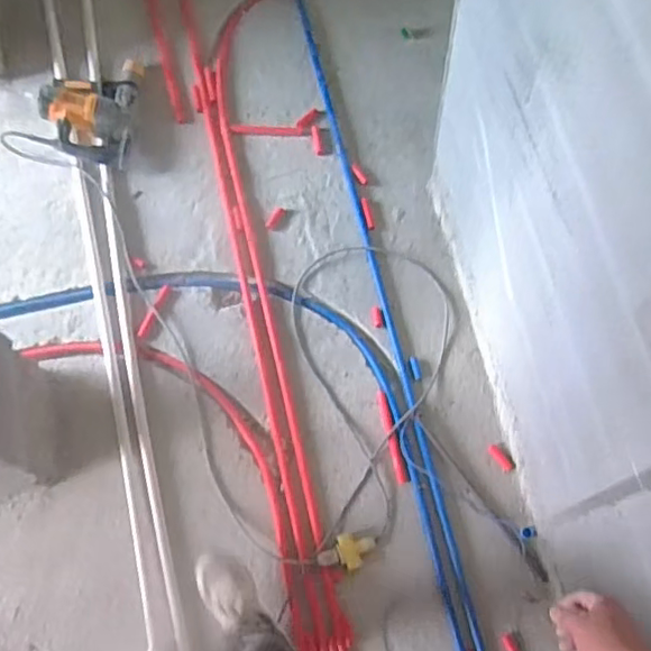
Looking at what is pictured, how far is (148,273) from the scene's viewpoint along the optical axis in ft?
5.876

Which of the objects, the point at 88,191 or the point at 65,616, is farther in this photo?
the point at 88,191

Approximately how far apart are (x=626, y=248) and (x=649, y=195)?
8.8cm

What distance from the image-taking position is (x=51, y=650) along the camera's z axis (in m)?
1.441

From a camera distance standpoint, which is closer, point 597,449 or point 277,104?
point 597,449

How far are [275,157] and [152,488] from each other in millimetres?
975

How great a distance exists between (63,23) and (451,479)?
1709mm

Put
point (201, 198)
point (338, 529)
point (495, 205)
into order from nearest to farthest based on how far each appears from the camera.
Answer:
point (495, 205)
point (338, 529)
point (201, 198)

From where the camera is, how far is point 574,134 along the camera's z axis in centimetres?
93.6

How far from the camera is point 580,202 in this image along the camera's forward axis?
95.1cm

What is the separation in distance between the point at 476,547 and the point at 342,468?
1.234 ft

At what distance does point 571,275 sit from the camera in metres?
1.023

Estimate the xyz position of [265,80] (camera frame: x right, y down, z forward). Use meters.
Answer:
(-0.157, -0.684, 2.041)

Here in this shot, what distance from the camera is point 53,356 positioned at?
5.556 ft

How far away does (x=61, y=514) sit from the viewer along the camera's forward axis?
5.073 feet

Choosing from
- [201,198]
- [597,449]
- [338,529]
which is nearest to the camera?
[597,449]

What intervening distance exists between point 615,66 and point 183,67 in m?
1.505

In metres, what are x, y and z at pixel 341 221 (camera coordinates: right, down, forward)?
(0.055, -0.265, 1.821)

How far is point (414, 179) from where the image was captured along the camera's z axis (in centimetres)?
189.6

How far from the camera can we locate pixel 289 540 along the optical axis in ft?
4.839

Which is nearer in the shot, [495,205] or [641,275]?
[641,275]

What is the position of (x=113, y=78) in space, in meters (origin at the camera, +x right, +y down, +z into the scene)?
(-0.583, -0.674, 2.051)

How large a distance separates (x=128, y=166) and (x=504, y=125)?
1.100 m
